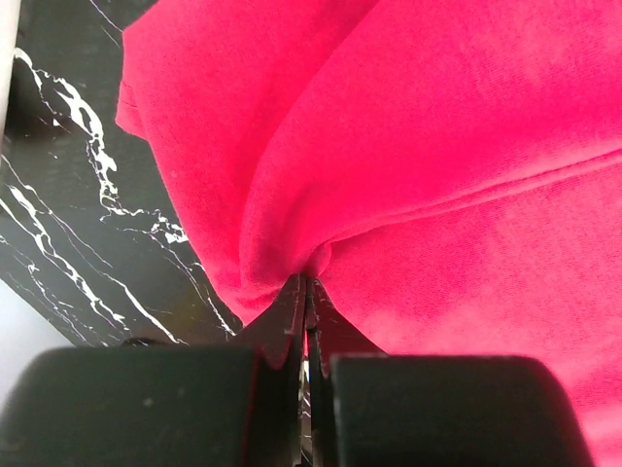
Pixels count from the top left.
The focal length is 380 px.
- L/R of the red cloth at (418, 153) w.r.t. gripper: right
